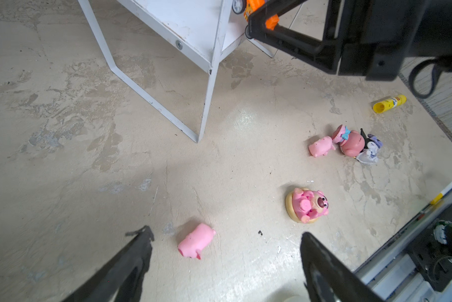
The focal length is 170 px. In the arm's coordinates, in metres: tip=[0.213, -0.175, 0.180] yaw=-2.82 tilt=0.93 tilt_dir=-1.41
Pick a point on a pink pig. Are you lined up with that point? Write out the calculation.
Pink pig: pixel (196, 240)
Where the gripper would land, going straight down: (201, 237)
Offset right in the picture: about -0.005 m
Offset up in the picture: about -0.003 m
Picture right, in the arm's axes = (cos(yaw), sin(yaw)) = (cos(-2.82), sin(-2.82)) = (-0.949, -0.316)
Picture up, in the arm's axes = (-sin(yaw), cos(yaw)) = (0.316, -0.949)
Move = offset right * picture right + offset up * picture up = -0.005 * (-0.949, -0.316) + (-0.003) * (0.316, -0.949) = (0.004, 0.004) m
Goal = tip + move = (0.213, -0.175) + (0.004, 0.004) = (0.217, -0.171) m
Distance to move = sqrt(0.004^2 + 0.004^2) = 0.006 m
Lined up (within 0.02 m)? 0.006 < 0.02, so yes
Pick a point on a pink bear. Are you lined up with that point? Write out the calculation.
Pink bear: pixel (307, 205)
Where the gripper would land, going straight down: (201, 237)
Offset right in the picture: about 0.161 m
Offset up in the picture: about 0.039 m
Picture right, in the arm's axes = (cos(yaw), sin(yaw)) = (cos(-2.82), sin(-2.82)) = (-0.949, -0.316)
Picture up, in the arm's axes = (-sin(yaw), cos(yaw)) = (0.316, -0.949)
Move = offset right * picture right + offset up * picture up = 0.161 * (-0.949, -0.316) + 0.039 * (0.316, -0.949) = (-0.140, -0.088) m
Goal = tip + move = (0.213, -0.175) + (-0.140, -0.088) = (0.073, -0.263) m
Distance to move = sqrt((-0.140)^2 + (-0.088)^2) = 0.165 m
Lined up (within 0.02 m)? 0.165 >= 0.02, so no
